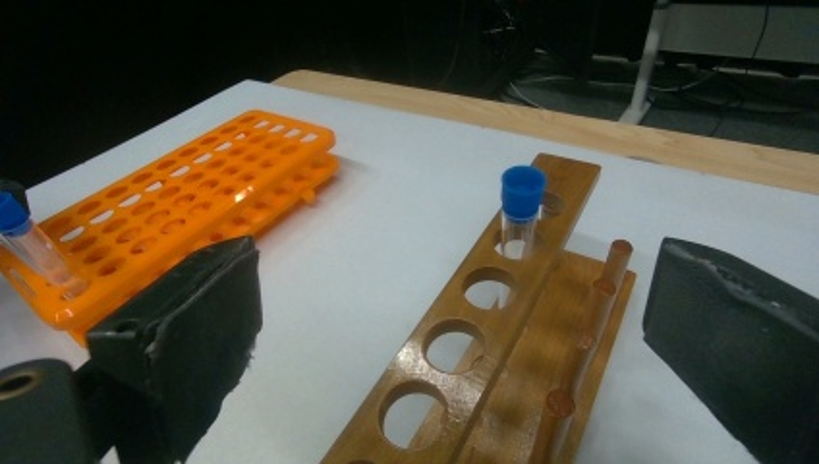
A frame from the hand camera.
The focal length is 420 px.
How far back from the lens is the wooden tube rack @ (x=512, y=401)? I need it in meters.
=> Maybe 0.208 meters.
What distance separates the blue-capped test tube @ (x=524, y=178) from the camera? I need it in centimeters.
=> It's about 16.2 centimeters away.
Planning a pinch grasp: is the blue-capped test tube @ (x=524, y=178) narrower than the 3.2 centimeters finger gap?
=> yes
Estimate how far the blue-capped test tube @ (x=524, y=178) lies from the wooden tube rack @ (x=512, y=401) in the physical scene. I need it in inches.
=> Roughly 4.5 inches.
